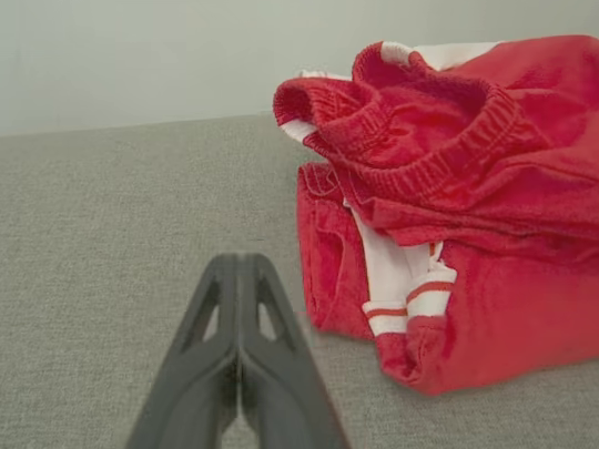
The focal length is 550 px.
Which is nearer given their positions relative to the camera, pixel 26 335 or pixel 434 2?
pixel 26 335

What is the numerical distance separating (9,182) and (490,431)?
0.317 m

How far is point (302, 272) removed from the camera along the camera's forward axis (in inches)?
10.26

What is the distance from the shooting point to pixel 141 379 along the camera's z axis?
0.218m

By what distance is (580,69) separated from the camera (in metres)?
0.287

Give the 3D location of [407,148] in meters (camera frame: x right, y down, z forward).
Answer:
(0.047, -0.034, 0.245)

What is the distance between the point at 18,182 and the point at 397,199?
253 mm

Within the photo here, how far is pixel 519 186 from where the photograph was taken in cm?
23.3

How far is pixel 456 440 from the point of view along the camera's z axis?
0.663 ft

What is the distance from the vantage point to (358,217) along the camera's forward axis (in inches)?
10.69

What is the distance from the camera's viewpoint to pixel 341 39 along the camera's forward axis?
588 millimetres

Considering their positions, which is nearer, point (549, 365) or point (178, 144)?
point (549, 365)

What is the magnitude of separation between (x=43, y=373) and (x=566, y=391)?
0.686 ft

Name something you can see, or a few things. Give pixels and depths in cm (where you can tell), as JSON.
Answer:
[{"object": "elastic waistband", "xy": [424, 138]}, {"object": "garment", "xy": [524, 204], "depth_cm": 23.3}]

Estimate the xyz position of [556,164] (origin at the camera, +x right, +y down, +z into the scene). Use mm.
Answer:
(102, -24, 224)

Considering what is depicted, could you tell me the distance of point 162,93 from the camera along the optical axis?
597 mm

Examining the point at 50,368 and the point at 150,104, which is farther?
the point at 150,104
